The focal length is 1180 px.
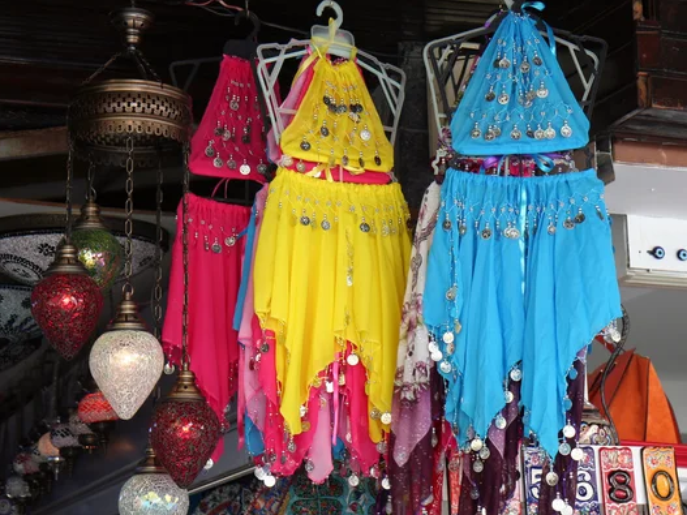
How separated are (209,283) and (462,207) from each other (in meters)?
0.81

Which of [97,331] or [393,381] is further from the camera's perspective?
[97,331]

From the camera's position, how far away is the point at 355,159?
10.6 ft

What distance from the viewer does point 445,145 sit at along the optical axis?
3.11m

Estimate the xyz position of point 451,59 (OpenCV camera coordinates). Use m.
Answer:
(0.29, -0.53, 3.13)

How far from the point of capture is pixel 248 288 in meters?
3.12

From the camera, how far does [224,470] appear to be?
16.1 ft

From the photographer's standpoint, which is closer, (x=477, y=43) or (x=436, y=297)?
(x=436, y=297)

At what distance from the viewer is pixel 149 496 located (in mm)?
3002

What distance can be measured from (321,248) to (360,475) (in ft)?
2.15

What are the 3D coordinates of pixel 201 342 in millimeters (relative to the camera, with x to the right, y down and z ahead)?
(-400, 238, 3332)

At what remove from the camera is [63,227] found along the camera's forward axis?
470cm

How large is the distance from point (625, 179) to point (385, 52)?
34.4 inches

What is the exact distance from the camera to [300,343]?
3037mm

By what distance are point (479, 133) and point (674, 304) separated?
363cm

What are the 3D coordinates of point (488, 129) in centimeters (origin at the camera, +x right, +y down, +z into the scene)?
(36, -32, 298)

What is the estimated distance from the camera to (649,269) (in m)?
4.04

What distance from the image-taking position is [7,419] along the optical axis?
8190 mm

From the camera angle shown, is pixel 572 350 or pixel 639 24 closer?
pixel 572 350

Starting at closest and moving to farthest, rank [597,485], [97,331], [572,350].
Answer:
[572,350] < [597,485] < [97,331]

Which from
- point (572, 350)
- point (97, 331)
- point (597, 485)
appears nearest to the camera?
point (572, 350)

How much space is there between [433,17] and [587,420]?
1298mm

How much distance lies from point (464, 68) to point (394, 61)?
1.51ft
